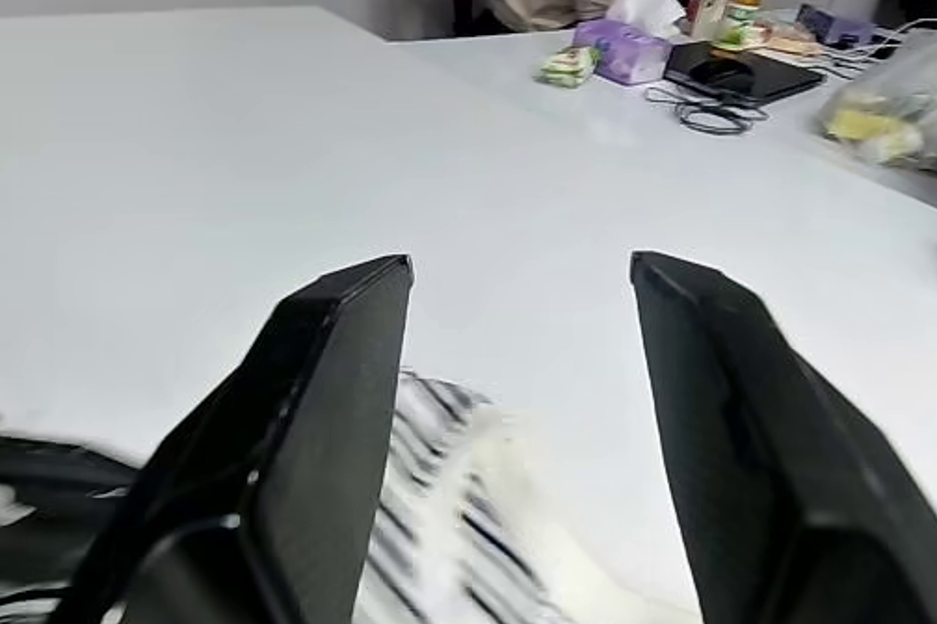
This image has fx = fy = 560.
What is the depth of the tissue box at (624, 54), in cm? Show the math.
Real size ≈ 15.1 cm
Endpoints: (575, 38), (665, 68)
Size in pixels = √((665 − 575)² + (68 − 38)²) = 95 px
Depth = focal length × real size / size in pixels = 560 × 15.1 / 95 = 89.0 cm
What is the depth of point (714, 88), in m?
0.86
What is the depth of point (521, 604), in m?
0.23
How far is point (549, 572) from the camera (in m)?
0.24
